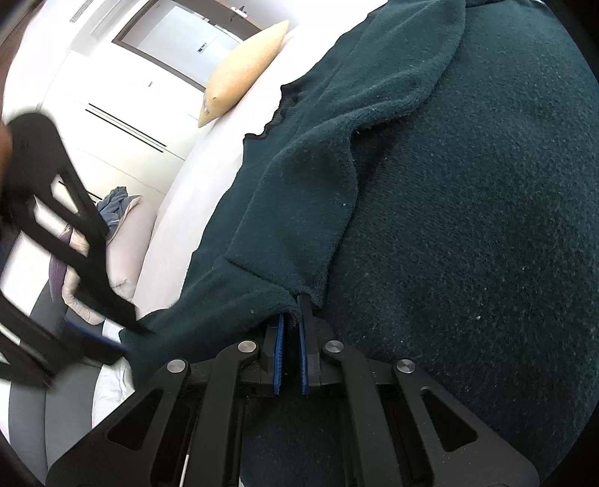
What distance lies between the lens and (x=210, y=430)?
0.136 feet

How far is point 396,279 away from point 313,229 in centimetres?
6.5

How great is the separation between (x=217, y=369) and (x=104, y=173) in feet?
8.847

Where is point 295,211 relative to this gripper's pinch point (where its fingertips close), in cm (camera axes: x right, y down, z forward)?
(0.2, -5.8, 3.7)

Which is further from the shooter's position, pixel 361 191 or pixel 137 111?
pixel 137 111

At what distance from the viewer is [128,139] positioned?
5.657ft

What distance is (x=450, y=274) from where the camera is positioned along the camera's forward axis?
0.099m

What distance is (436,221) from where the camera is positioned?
4.40 inches

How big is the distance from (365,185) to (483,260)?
9.4 cm

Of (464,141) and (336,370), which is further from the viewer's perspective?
(464,141)

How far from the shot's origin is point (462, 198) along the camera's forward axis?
0.102m

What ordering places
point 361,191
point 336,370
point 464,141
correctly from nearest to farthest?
point 336,370 < point 464,141 < point 361,191

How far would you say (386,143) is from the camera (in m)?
0.145

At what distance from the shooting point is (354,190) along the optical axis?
152mm

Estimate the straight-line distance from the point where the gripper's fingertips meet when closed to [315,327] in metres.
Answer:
0.035

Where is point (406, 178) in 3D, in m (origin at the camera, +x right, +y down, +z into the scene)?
(0.072, -0.042, 0.131)

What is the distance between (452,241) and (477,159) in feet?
0.177

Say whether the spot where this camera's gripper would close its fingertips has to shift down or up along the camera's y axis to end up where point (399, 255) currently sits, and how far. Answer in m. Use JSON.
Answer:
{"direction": "up", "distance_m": 0.028}

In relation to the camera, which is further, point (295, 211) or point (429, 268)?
point (295, 211)

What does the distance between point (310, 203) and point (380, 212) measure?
0.050 metres

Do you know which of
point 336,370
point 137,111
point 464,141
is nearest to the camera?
point 336,370

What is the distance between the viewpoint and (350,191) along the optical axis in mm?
152

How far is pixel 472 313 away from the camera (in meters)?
0.084

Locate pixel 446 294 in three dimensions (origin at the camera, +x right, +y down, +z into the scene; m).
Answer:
(0.078, 0.026, 0.098)

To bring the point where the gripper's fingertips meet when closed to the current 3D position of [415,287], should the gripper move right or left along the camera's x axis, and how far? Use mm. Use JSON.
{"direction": "right", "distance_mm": 67}

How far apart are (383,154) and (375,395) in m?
0.147

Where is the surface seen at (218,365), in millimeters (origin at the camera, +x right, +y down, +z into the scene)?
(-26, 42, 69)
